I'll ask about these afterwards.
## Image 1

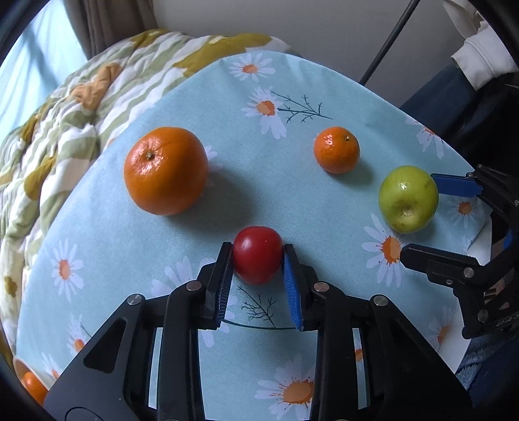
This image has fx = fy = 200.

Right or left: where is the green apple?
right
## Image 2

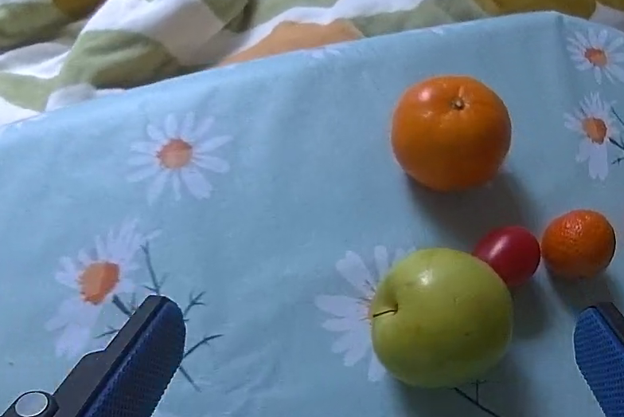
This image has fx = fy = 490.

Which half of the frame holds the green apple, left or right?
right
